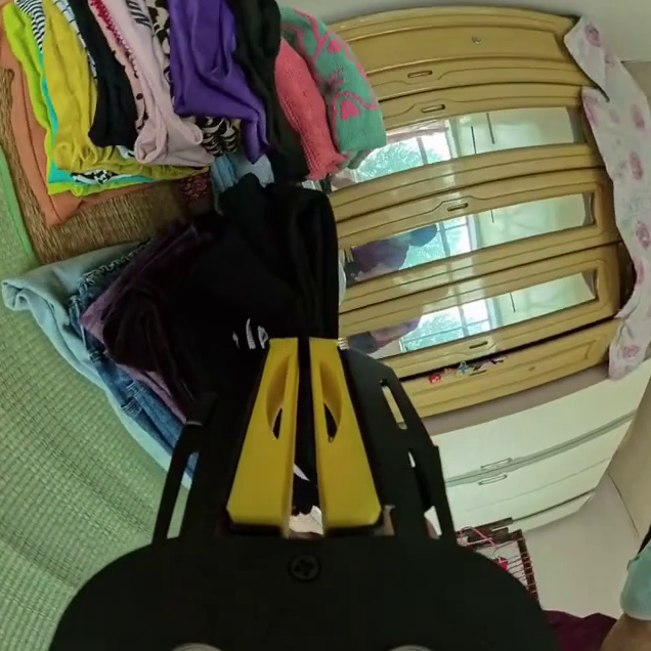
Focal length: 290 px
Of pixel <110, 347> and pixel <192, 388>, the one farther from the camera is pixel <192, 388>.
Of pixel <110, 410> and pixel <73, 304>, the one farther from the camera is pixel <110, 410>.
In this image, the depth of pixel <109, 464> is roughly 36.7cm.
The camera depth at pixel <202, 377> is 35.6cm.
The actual distance between pixel <192, 388> and pixel <110, 410> is close to 21.4cm.
